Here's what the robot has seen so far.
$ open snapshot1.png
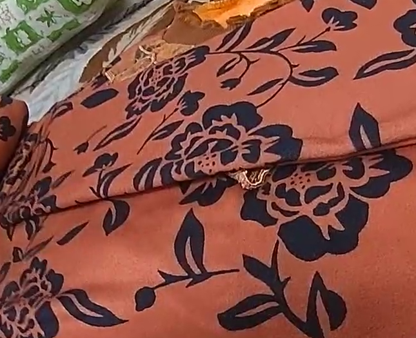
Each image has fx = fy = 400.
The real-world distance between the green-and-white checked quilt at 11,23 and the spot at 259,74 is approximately 41 centimeters.
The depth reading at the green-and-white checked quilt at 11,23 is 47 centimeters.
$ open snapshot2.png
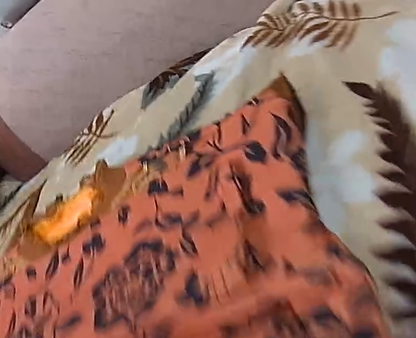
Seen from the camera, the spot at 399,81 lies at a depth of 28 centimeters.
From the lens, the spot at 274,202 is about 26 centimeters away.
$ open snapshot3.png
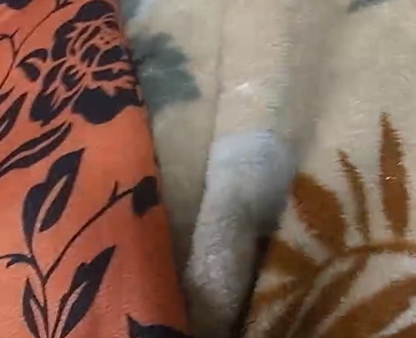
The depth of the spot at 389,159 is 11 centimeters.
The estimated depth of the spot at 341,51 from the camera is 13 centimeters.
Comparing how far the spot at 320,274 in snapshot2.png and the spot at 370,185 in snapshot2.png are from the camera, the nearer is the spot at 320,274 in snapshot2.png.
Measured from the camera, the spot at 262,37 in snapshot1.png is 24 centimeters away.
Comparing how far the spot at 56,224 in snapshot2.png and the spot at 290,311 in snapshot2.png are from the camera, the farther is the spot at 56,224 in snapshot2.png.
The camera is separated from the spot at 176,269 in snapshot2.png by 27 centimeters.
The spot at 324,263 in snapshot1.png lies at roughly 13 centimeters from the camera.
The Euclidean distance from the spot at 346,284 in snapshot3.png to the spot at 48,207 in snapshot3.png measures 10 centimeters.
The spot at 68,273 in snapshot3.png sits 12 centimeters from the camera.
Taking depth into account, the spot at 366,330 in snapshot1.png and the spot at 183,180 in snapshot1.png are 12 centimeters apart.
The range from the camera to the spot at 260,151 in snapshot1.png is 18 centimeters.
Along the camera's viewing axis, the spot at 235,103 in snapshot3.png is 12 centimeters out.
